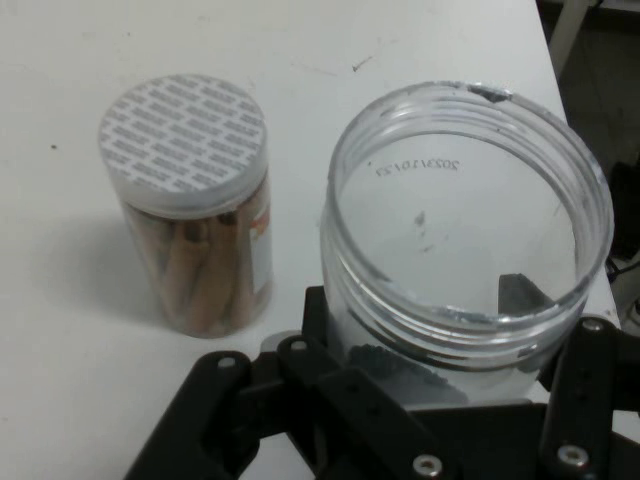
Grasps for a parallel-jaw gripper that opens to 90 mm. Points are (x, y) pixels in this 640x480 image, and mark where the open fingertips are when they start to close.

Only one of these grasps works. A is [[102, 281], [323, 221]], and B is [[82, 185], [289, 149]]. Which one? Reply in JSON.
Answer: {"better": "B", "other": "slips"}

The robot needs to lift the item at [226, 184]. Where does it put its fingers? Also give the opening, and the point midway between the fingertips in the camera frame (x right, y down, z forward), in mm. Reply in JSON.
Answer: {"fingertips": [[88, 196], [291, 164]], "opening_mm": 86, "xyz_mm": [-54, -25, 258]}

